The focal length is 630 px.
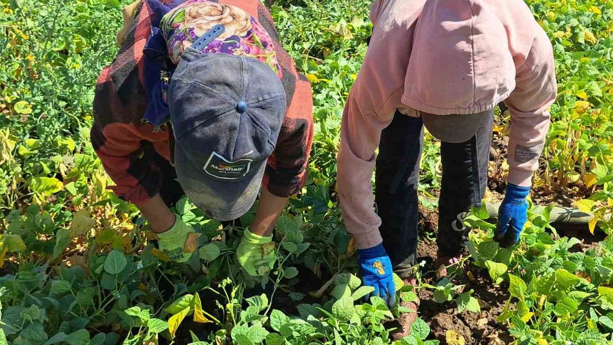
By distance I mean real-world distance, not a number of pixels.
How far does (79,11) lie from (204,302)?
2183 millimetres

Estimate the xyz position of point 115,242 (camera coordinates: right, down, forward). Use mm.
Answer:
(-636, 232, 2125)

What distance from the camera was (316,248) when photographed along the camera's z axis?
228cm

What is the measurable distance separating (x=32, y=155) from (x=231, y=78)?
66.5 inches

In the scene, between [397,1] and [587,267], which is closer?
[397,1]

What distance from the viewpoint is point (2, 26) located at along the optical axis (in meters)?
2.79

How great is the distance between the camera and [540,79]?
1.71 metres

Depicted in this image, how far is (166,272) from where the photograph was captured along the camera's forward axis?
6.89 feet

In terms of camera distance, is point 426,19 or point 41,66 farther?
point 41,66

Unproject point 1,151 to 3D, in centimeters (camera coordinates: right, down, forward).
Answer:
(-121, -8, 253)

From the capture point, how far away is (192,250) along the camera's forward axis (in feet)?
6.29

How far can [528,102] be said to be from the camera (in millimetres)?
1805

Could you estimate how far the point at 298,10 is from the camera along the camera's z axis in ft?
12.9

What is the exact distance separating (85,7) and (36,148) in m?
1.30

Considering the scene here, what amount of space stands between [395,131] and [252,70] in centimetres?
71

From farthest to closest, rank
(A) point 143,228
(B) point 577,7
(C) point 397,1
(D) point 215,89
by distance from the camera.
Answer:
(B) point 577,7, (A) point 143,228, (C) point 397,1, (D) point 215,89

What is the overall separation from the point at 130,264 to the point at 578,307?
1.39 metres

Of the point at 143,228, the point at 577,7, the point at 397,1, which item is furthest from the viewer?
the point at 577,7

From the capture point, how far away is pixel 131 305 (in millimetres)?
1977

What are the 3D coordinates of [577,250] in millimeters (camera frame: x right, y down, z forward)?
(1018, 292, 2364)

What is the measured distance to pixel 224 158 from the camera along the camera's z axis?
1356 millimetres

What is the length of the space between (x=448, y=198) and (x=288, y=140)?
0.75 meters

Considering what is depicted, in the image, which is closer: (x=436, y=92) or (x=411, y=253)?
(x=436, y=92)
